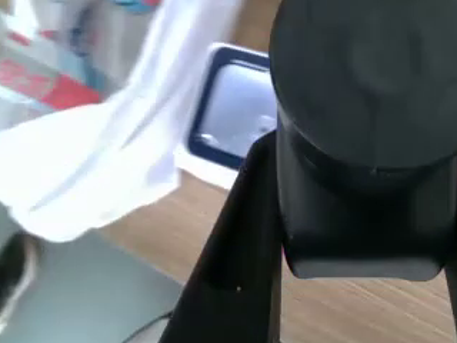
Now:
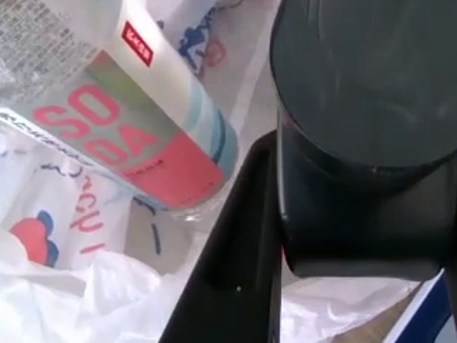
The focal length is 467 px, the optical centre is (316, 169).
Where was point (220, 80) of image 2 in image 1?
[92, 52]
